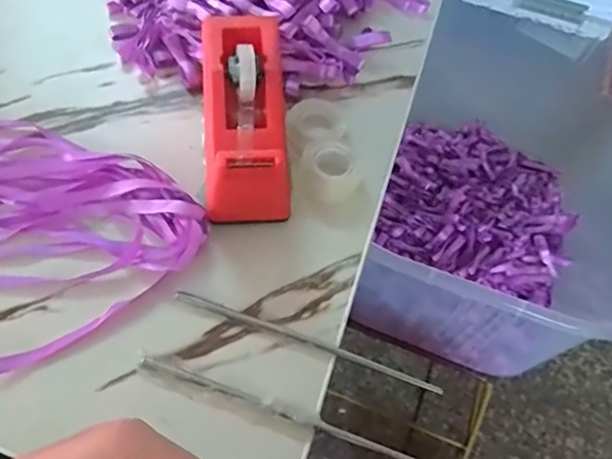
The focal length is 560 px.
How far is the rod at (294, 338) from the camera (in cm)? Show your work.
Edge pixels: (175, 294), (443, 391)
Real size: about 19.0 cm
Apparent size = sqrt((443 - 175)^2 + (391 - 294)^2) = 285 px
Distance from the camera = focal length * real size / apparent size = 560 * 19.0 / 285 = 37.3 cm
